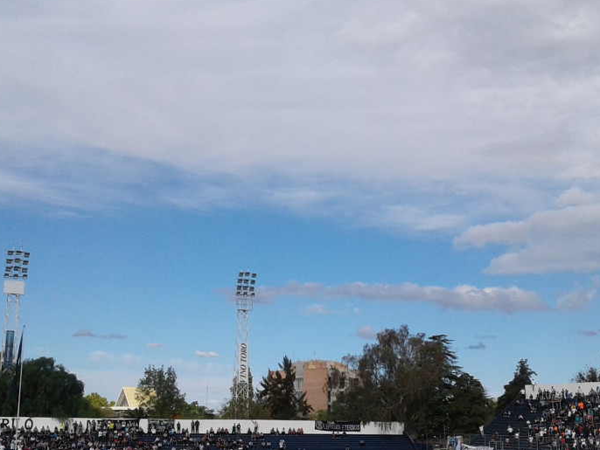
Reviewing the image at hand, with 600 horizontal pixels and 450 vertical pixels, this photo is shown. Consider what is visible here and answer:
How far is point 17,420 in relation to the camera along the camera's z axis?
76705mm

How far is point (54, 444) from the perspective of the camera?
77.2 m

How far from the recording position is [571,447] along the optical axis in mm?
76365

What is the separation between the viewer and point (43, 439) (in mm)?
77480
